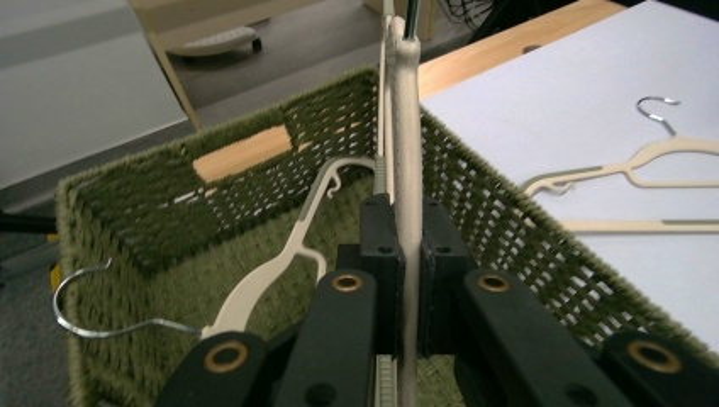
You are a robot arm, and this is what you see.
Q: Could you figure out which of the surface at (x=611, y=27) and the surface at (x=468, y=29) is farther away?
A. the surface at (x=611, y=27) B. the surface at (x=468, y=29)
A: B. the surface at (x=468, y=29)
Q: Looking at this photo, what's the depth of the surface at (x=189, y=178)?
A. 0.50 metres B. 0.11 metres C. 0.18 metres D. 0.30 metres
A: D. 0.30 metres
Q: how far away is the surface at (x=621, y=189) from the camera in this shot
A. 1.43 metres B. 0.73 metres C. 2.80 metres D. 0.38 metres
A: D. 0.38 metres
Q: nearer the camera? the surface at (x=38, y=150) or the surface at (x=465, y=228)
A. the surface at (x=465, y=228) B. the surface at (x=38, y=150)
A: A. the surface at (x=465, y=228)
